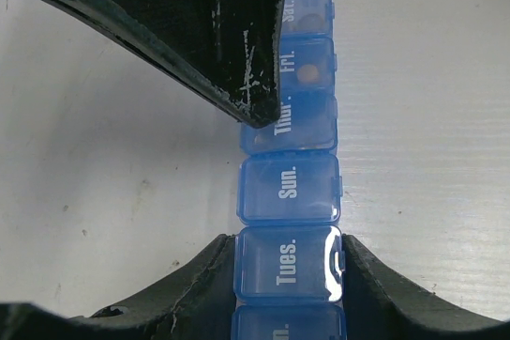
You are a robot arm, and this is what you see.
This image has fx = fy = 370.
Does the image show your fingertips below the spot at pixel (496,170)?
Yes.
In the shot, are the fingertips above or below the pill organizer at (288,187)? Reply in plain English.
The fingertips appear below the pill organizer at (288,187) in the shot.
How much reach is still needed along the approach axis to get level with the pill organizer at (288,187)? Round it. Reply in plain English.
The approach depth from the fingertips to the pill organizer at (288,187) is about 0.01 m.
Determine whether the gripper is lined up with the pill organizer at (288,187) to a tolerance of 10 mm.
No.
